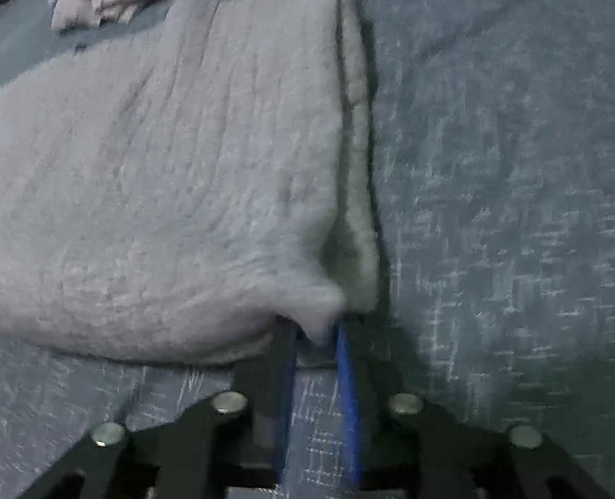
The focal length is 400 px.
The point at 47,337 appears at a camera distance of 202 millimetres.
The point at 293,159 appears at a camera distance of 190 millimetres.
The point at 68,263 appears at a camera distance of 194 millimetres.
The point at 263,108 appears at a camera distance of 217 millimetres.
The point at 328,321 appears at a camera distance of 128 millimetres.
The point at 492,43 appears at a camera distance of 217 millimetres.
